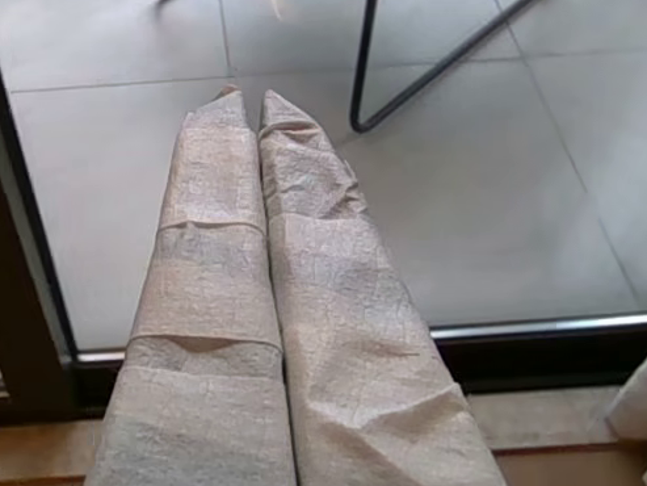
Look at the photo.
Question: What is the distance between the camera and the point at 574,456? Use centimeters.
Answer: ~130.0 centimeters

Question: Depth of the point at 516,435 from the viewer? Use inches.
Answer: ~51.4 inches

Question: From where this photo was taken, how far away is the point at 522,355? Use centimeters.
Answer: ~135.1 centimeters

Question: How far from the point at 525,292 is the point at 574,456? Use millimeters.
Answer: ~244 millimeters

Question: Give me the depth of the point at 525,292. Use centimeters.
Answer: ~139.1 centimeters

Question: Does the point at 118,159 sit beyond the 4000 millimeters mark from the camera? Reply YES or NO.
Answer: NO

